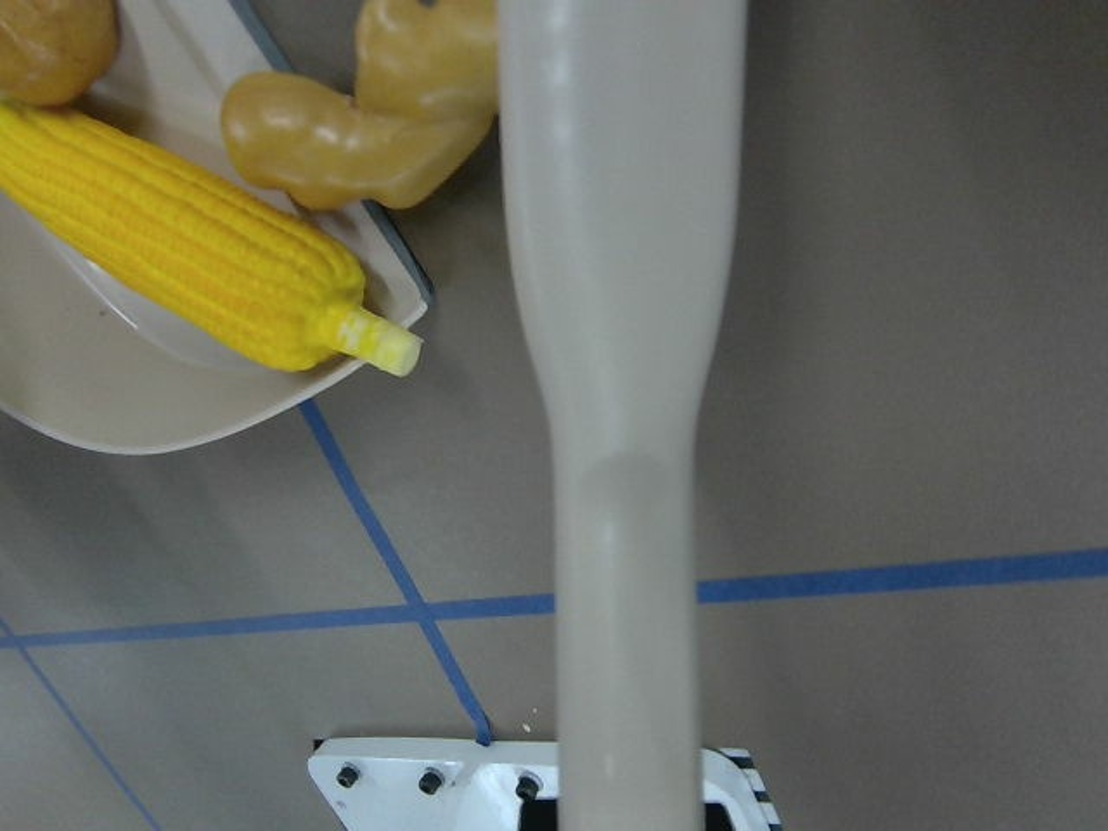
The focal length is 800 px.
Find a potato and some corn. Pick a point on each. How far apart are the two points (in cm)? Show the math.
Potato: pixel (59, 44), depth ≈ 26.0 cm
Corn: pixel (244, 269), depth ≈ 25.6 cm
Gap in the image plane ≈ 9.8 cm
Depth gap = 26.0 - 25.6 = 0.4 cm
Total distance = sqrt(gap in the image plane^2 + depth gap^2) = sqrt(9.8^2 + 0.4^2) = 9.8 cm
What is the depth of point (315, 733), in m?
0.46
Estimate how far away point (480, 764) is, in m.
0.38
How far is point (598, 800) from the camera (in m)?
0.13
